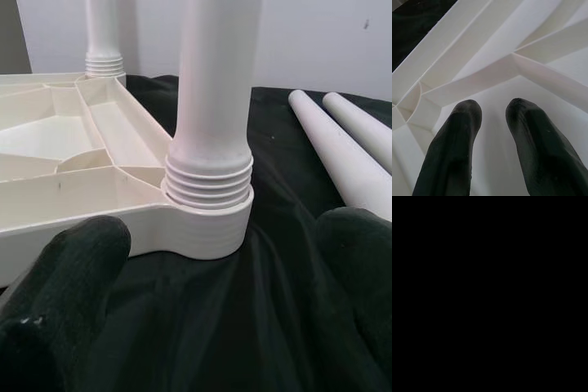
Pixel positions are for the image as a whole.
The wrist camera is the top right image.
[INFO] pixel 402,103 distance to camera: 16 centimetres
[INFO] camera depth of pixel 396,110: 16 centimetres
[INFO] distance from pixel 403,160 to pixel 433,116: 5 centimetres
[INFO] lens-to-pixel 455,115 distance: 7 centimetres
